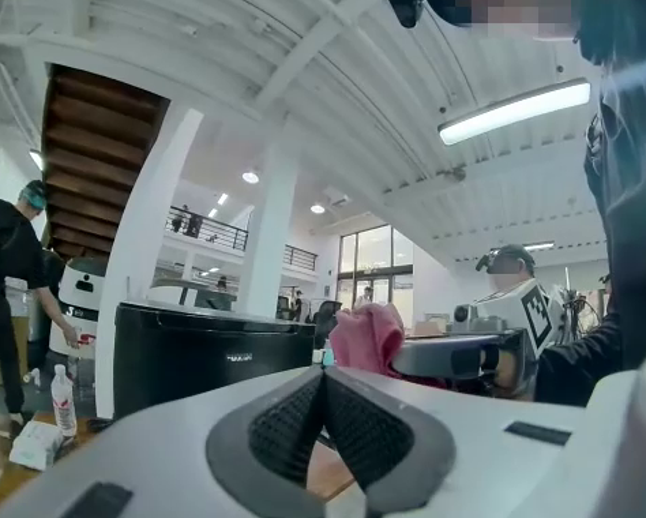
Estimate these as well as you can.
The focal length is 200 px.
Relative to the camera, the point at (380,368) sits at a depth of 0.5 ft.
The depth at the point at (274,141) is 5.6 ft.
The camera is separated from the point at (503,220) by 9.1 ft.
